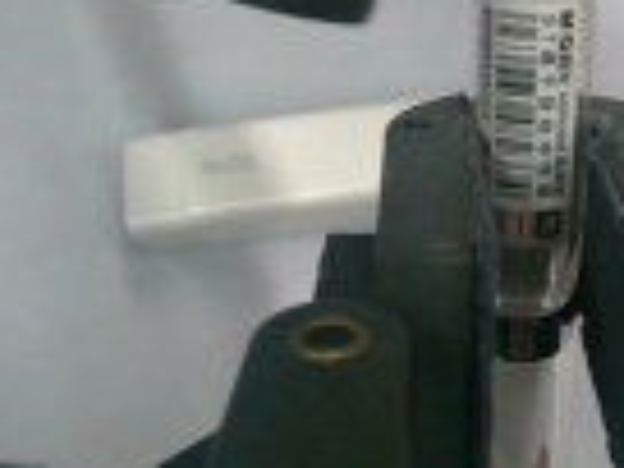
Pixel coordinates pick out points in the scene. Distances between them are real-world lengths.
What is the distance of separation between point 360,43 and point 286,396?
0.507 ft

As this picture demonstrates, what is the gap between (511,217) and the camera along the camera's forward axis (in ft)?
0.284

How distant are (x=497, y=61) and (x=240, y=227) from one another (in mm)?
120

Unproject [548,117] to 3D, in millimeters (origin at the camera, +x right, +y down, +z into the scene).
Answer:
(19, -10, 79)

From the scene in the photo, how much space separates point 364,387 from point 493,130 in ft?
0.087

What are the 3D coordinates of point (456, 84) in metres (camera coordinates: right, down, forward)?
(0.031, -0.031, 0.206)

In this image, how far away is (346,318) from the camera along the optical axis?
2.86 inches

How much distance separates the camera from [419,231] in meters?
0.079

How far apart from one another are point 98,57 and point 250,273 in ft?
0.192

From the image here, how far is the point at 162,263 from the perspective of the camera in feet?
0.686

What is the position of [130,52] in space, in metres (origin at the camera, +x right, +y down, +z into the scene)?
(-0.038, -0.039, 0.219)

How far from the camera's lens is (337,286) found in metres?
0.086

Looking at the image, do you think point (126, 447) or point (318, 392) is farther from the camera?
point (126, 447)

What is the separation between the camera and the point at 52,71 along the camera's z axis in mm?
220

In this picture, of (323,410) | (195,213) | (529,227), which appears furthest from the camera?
(195,213)

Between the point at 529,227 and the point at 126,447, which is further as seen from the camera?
the point at 126,447

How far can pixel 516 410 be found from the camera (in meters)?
0.092

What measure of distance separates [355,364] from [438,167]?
0.026 meters

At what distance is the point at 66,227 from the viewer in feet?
0.701

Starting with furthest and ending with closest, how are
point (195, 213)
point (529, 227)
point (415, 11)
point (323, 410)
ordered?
point (415, 11)
point (195, 213)
point (529, 227)
point (323, 410)

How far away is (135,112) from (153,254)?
31 millimetres

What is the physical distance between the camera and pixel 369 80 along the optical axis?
0.210 metres

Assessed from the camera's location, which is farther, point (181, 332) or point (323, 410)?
point (181, 332)
